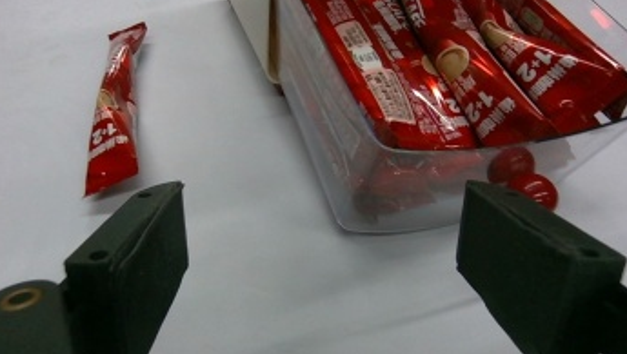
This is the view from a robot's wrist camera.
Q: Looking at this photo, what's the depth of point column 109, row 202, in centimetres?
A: 16.6 centimetres.
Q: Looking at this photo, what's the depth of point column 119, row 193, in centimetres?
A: 17.0 centimetres.
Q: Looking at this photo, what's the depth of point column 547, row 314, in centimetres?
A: 7.4 centimetres.
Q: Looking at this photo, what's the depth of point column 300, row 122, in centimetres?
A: 18.4 centimetres.
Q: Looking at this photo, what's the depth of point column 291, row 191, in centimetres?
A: 17.9 centimetres.
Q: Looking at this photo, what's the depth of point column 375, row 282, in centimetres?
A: 15.1 centimetres.
